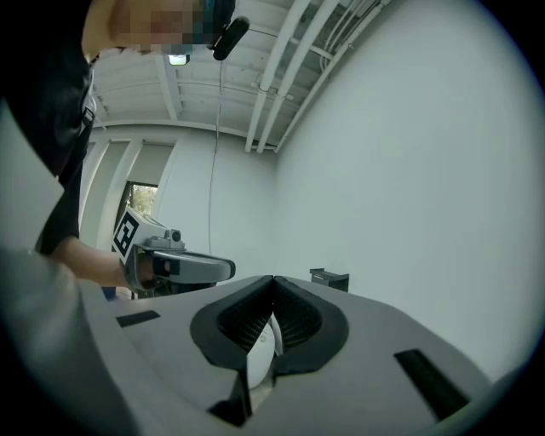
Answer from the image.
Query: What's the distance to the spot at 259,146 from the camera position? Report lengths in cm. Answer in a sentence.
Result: The camera is separated from the spot at 259,146 by 171.6 cm.
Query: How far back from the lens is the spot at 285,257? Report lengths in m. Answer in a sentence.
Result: Seen from the camera, the spot at 285,257 lies at a depth of 1.168 m.
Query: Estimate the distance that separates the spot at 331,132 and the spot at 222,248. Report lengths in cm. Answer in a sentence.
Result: distance from the spot at 331,132 to the spot at 222,248 is roughly 154.7 cm
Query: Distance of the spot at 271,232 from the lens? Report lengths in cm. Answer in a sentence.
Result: From where the picture was taken, the spot at 271,232 is about 165.6 cm away.
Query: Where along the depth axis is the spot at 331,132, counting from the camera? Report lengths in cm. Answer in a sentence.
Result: In this image, the depth of the spot at 331,132 is roughly 78.1 cm.
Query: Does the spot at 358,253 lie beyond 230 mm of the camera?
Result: yes
